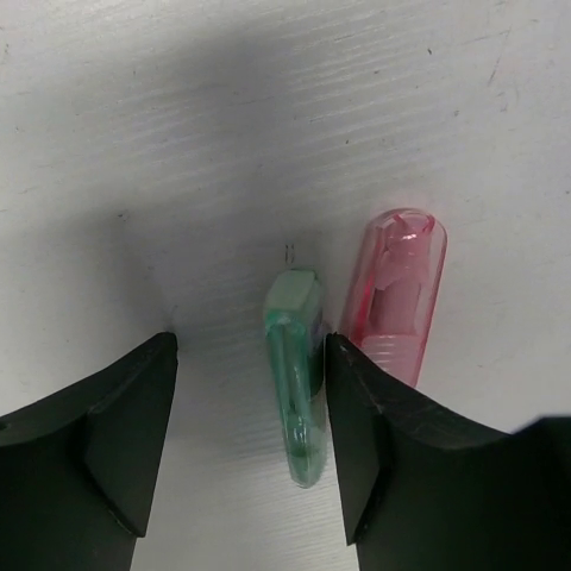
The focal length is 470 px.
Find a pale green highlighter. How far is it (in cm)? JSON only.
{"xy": [294, 330], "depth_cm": 12.8}
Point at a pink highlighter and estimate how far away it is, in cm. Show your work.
Location: (397, 273)
Opposite edges: (351, 283), (434, 303)
Size in pixels = sqrt((434 - 351)**2 + (303 - 283)**2) = 85 px
Real size ~ 2.6 cm
Depth = focal length * real size / size in pixels = 470 * 2.6 / 85 = 14.4 cm
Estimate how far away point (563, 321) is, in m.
0.160
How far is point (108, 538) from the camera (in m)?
0.088
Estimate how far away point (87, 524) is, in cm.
7.8
